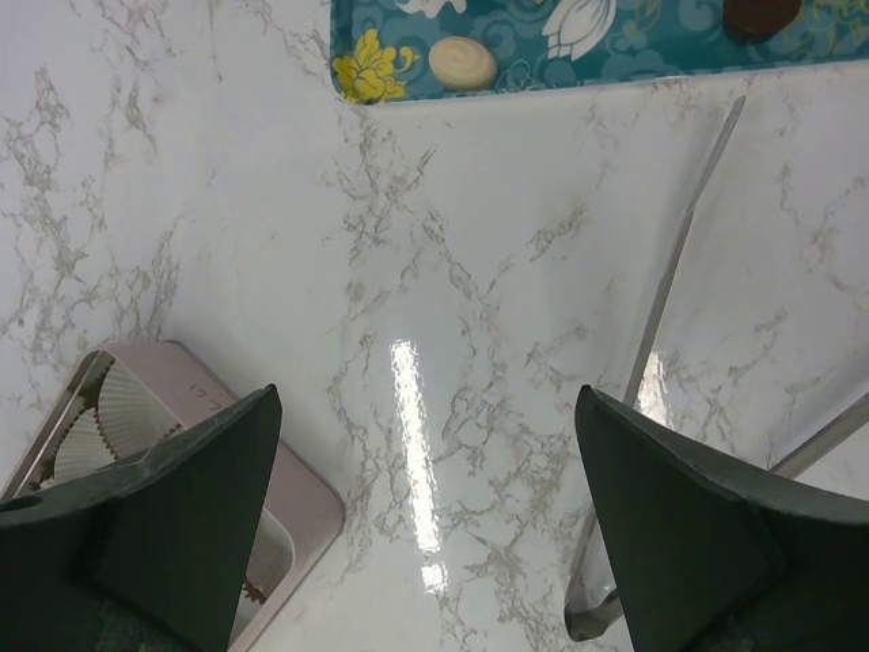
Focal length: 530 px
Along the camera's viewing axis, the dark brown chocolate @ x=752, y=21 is twenty-four centimetres out.
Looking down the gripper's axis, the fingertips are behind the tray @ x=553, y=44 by twenty-two centimetres.
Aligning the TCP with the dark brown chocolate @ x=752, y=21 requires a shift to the right.
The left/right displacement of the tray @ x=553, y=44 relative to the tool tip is seven centimetres to the right.
